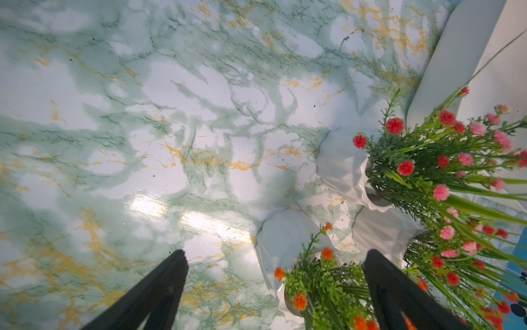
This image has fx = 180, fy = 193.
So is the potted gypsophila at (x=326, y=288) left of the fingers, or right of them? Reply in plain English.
To grasp the potted gypsophila at (x=326, y=288), the jaws have to slide right.

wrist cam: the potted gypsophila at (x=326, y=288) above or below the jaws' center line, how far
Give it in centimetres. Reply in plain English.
According to the wrist camera, the potted gypsophila at (x=326, y=288) sits relative to the claw's center line at 5.4 centimeters down.

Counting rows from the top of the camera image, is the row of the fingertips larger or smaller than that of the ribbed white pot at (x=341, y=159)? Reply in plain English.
The row number is larger for the fingertips.

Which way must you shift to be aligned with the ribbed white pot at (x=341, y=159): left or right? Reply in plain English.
The ribbed white pot at (x=341, y=159) lies to the gripper's right.

